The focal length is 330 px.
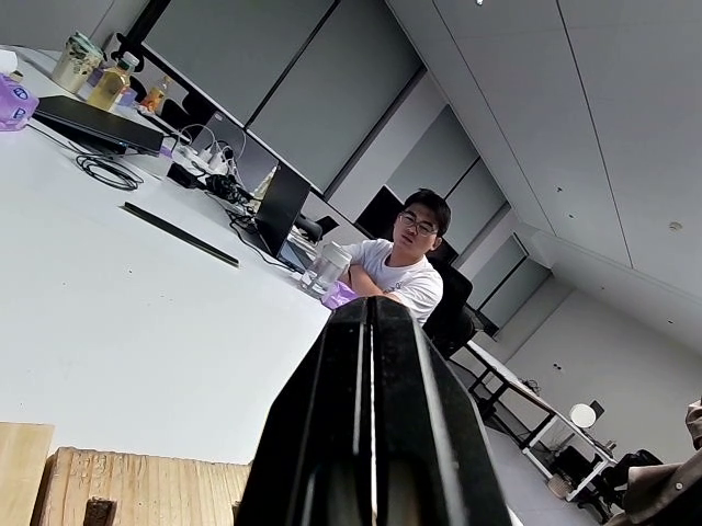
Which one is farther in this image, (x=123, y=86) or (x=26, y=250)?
(x=123, y=86)

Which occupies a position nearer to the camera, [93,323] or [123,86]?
[93,323]

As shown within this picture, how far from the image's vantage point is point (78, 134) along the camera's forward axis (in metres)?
0.669

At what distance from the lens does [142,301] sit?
1.279 ft

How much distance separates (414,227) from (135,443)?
1.026 metres

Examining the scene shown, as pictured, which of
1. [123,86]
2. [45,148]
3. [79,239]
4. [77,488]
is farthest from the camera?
[123,86]

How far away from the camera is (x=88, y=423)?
234mm

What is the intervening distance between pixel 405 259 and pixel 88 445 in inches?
42.84

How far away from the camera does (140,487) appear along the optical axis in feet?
0.663

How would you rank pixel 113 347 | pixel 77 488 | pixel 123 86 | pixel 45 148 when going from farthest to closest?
pixel 123 86 → pixel 45 148 → pixel 113 347 → pixel 77 488

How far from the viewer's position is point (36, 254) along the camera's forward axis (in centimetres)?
33.5

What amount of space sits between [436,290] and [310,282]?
20.48 inches

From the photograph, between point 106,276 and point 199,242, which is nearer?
point 106,276

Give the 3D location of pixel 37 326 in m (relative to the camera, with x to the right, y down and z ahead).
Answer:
(-0.265, 0.034, 0.270)

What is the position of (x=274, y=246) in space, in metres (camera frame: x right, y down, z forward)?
(-0.260, -0.115, 0.981)

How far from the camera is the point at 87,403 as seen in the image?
0.245 m

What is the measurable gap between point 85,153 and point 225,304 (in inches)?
17.08

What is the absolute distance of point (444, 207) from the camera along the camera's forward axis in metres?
1.160

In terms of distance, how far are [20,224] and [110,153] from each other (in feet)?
1.506

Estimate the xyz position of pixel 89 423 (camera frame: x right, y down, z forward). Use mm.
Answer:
(-193, 98, 234)

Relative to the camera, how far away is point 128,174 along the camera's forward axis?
721 millimetres

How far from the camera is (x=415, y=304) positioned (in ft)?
3.809

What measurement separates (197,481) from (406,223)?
3.415 ft
